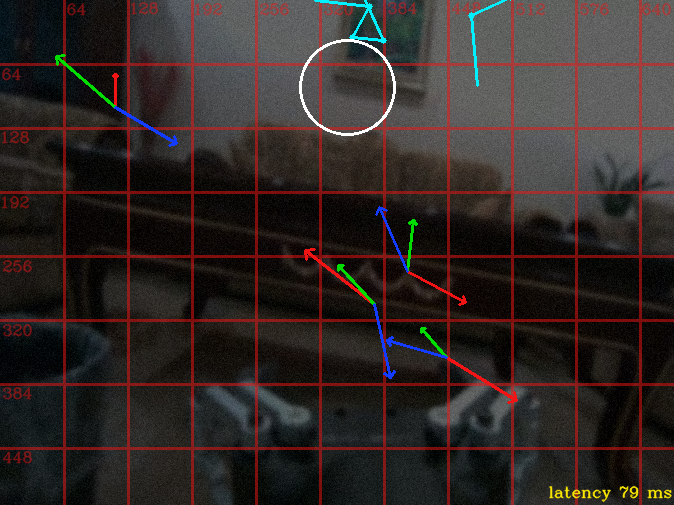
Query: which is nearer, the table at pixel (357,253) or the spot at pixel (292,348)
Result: The table at pixel (357,253)
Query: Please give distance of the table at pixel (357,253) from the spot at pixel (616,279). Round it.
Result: 0.7 m
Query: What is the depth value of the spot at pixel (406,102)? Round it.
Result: 2.8 m
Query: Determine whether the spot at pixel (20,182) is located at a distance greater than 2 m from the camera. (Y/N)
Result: N
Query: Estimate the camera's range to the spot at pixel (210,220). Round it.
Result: 0.9 m
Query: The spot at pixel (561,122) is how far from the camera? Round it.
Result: 2.8 m
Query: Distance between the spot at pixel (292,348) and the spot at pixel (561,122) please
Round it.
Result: 2.7 m
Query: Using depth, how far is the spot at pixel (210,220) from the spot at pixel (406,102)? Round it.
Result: 2.3 m
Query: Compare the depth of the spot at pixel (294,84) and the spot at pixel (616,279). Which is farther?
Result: The spot at pixel (294,84)
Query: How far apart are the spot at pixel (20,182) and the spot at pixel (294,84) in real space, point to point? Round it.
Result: 2.1 m
